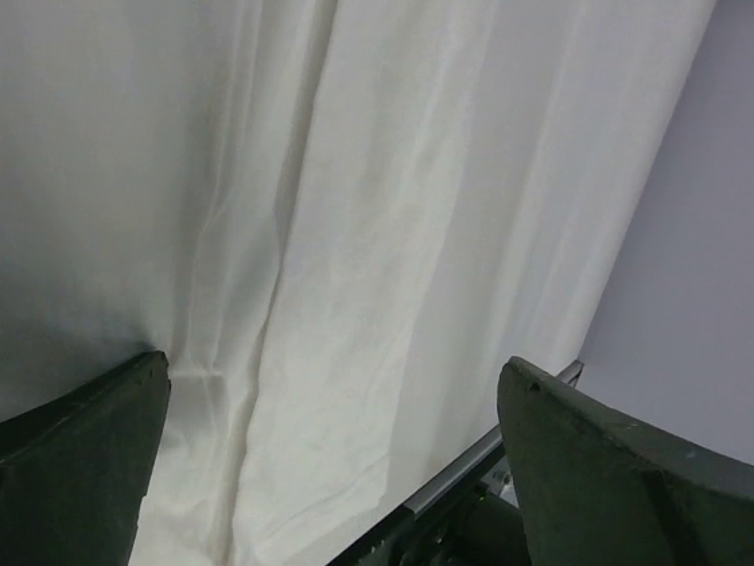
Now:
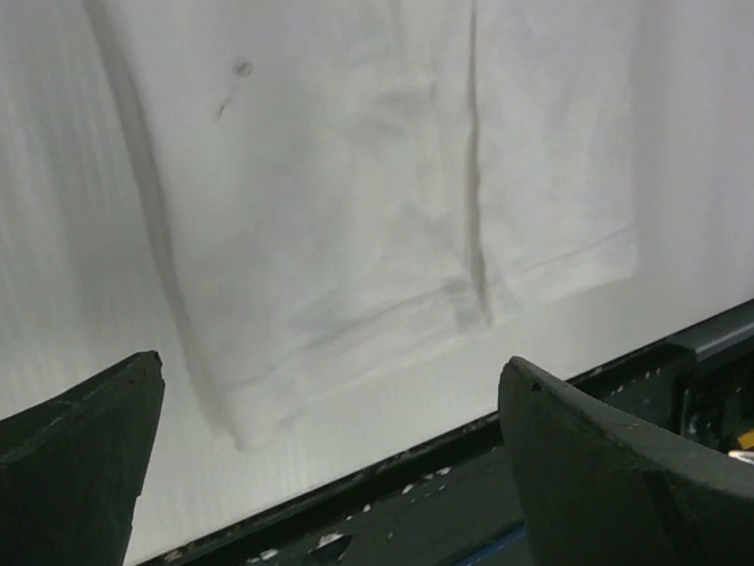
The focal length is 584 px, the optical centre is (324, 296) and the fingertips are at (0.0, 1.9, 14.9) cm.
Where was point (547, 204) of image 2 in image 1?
[311, 454]
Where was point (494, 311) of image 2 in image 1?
out of view
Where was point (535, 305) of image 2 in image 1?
[279, 561]
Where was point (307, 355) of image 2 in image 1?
out of view
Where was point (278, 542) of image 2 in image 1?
out of view
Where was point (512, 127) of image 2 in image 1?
[291, 387]
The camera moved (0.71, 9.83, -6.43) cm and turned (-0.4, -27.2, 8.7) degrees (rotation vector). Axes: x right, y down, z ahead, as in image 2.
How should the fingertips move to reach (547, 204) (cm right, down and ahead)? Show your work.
In image 1: (311, 454)
Lens distortion: small
Corrected for the turn = (311, 454) rotated by (0.4, 27.2, -8.7) degrees = (635, 446)
Shift in y = 446 − 204 = 242 px
Pixels from centre = 446 − 296 = 150 px
Depth = (focal length × move down − pixels from centre × move ahead) ÷ shift = (584 × 9.83 − 150 × (-6.43)) ÷ 242 = (5740.72 − (-964.5)) ÷ 242 = 6705.22 ÷ 242 = 27.7 cm
Right of the camera = (x − centre x) × depth ÷ focal length = (547 − 324) × 27.7 ÷ 584 = 10.6 cm
Down from the camera = (y − centre y) × depth ÷ focal length = (204 − 296) × 27.7 ÷ 584 = -4.4 cm
From the fingertips = (right, down, depth) − fingertips = (10.6, -4.4, 27.7) − (0.0, 1.9, 14.9) = (10.6, -6.3, 12.8) cm
Would the fingertips close on that exact spot? no
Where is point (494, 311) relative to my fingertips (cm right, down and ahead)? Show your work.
In image 1: out of view, so can't triangulate
Depth by eye ≈ 27.5 cm
Right of the camera = (x − centre x) × depth ÷ focal length = (494 − 324) × 27.5 ÷ 584 = 8.0 cm
Down from the camera = (y − centre y) × depth ÷ focal length = (311 − 296) × 27.5 ÷ 584 = 0.7 cm
From the fingertips = (right, down, depth) − fingertips = (8.0, 0.7, 27.5) − (0.0, 1.9, 14.9) = (8.0, -1.2, 12.6) cm
Would the fingertips close on that exact spot? no
